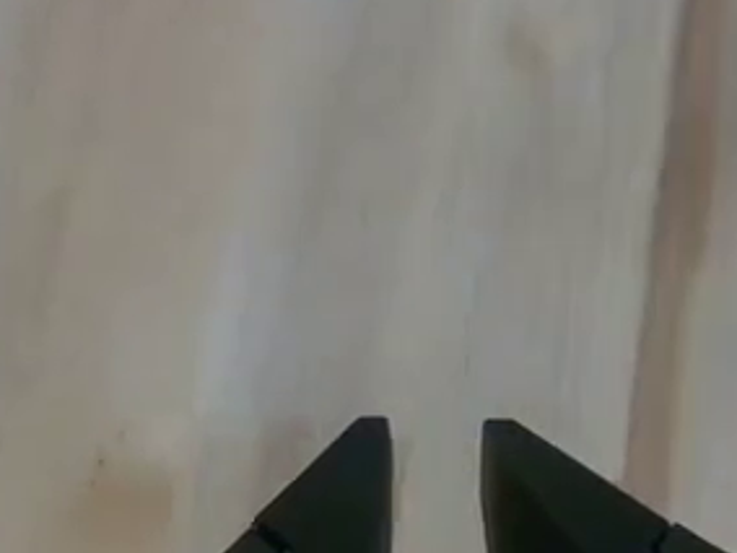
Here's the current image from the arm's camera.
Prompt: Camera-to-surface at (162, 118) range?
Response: It's about 17.4 cm away.

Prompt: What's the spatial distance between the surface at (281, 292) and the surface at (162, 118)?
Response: ~4.3 cm

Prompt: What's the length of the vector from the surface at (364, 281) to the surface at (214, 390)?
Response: Close to 3.7 cm.

